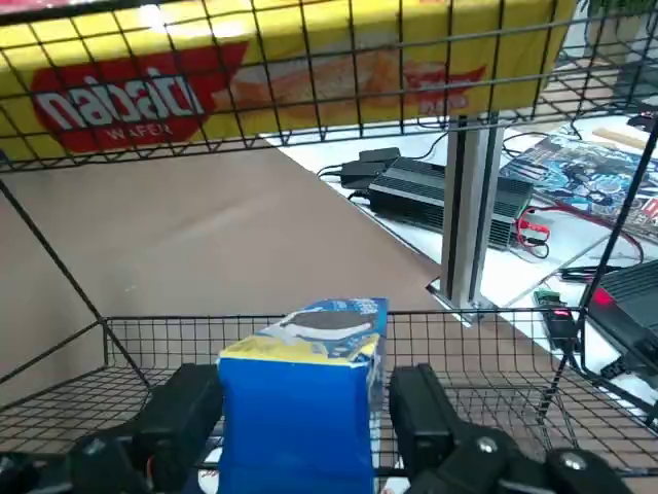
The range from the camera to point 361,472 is 13.6 centimetres.
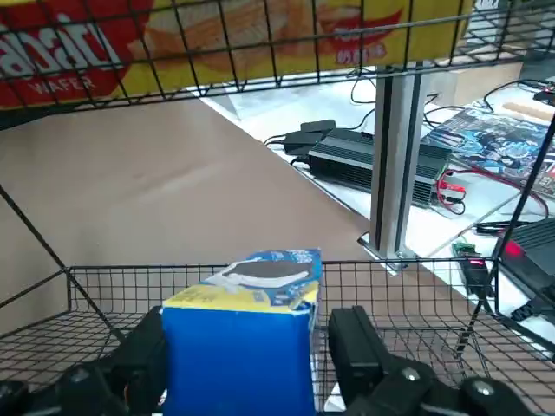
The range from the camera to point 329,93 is 103.4 centimetres.
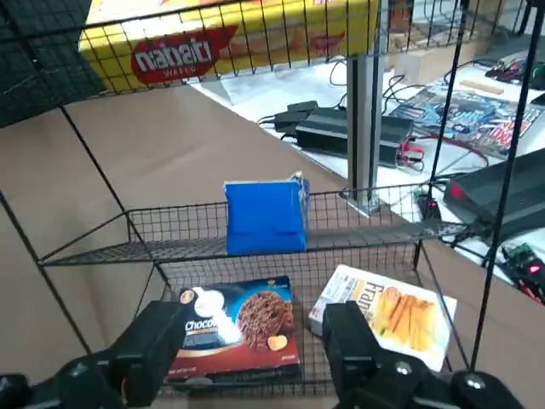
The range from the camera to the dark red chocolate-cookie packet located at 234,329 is 40.6 centimetres.
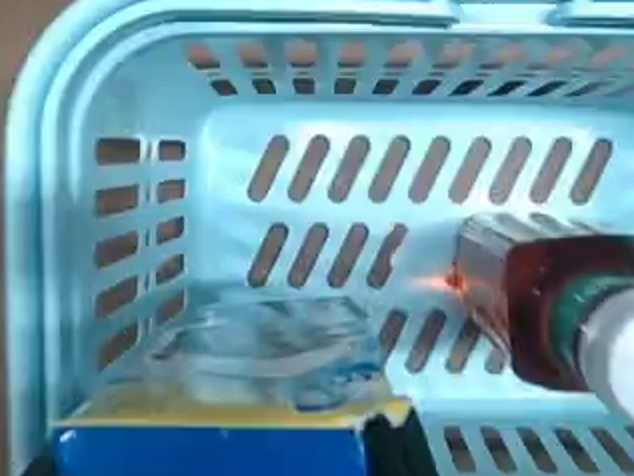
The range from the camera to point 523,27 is 25.2 centimetres.
